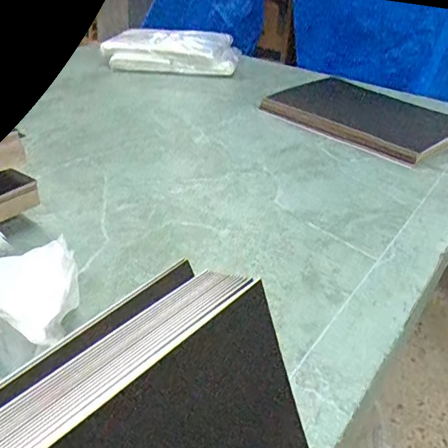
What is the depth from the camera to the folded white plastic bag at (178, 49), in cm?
134.7
